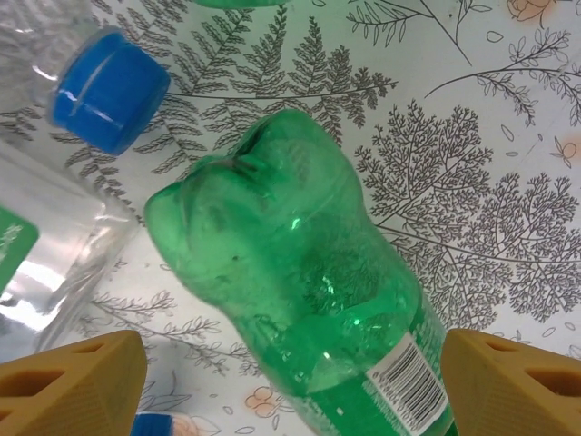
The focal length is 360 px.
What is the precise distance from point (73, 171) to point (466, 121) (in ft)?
0.51

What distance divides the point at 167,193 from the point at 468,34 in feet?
0.42

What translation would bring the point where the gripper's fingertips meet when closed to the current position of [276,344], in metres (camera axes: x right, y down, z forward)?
(-0.005, 0.001, 0.005)

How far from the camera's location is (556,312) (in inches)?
7.16

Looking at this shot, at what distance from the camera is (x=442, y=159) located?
150 millimetres

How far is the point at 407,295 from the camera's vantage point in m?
0.10

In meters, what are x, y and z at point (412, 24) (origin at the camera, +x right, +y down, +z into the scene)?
(0.046, -0.073, 0.133)

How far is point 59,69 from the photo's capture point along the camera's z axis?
90 mm

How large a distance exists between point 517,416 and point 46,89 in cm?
13.0

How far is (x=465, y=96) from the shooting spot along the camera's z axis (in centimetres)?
14.4

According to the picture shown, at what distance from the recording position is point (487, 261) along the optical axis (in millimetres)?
167

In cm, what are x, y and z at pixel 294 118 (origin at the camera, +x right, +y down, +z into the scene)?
(0.1, -2.7, 10.0)

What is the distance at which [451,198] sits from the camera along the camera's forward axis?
0.509ft

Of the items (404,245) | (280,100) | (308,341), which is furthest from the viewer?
(404,245)

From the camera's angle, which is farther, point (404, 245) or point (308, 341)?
point (404, 245)

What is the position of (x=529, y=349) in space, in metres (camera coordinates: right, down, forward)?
(0.053, 0.029, 0.078)

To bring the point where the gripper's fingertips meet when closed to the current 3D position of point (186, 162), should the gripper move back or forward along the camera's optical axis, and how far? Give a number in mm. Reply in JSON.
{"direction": "forward", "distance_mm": 40}

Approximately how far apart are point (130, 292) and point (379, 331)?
3.93 inches

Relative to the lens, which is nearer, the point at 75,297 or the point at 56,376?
the point at 56,376

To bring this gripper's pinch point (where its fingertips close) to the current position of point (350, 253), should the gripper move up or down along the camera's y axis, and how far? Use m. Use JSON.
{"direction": "up", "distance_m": 0.024}

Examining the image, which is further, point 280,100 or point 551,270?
point 551,270

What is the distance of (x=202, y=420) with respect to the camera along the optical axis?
0.17 meters

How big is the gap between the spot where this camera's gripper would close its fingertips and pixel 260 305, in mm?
14

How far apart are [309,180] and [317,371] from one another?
2.05 inches

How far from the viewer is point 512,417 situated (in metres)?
0.07

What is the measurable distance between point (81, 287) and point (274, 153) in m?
0.10

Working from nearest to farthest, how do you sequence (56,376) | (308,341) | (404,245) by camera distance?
(56,376)
(308,341)
(404,245)
